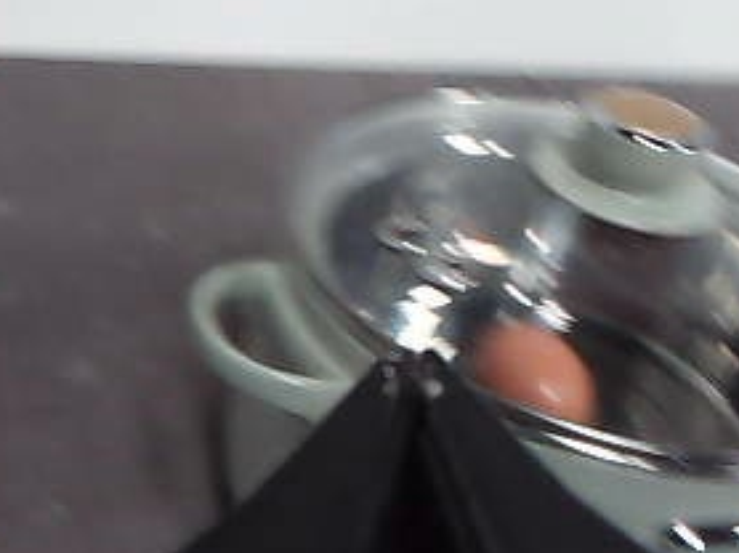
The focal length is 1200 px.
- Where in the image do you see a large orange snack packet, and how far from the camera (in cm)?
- No large orange snack packet visible.
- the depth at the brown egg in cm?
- 46.3 centimetres.
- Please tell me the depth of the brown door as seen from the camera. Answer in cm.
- No brown door in view.
